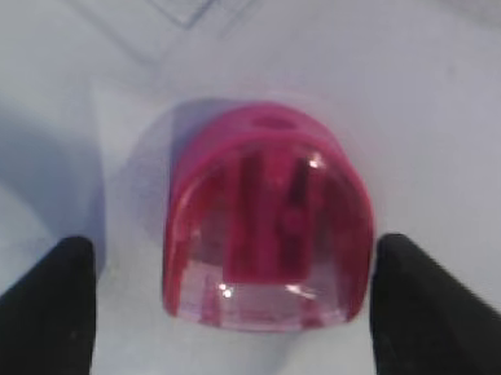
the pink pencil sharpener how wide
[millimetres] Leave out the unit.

34

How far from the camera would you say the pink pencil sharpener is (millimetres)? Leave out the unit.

108

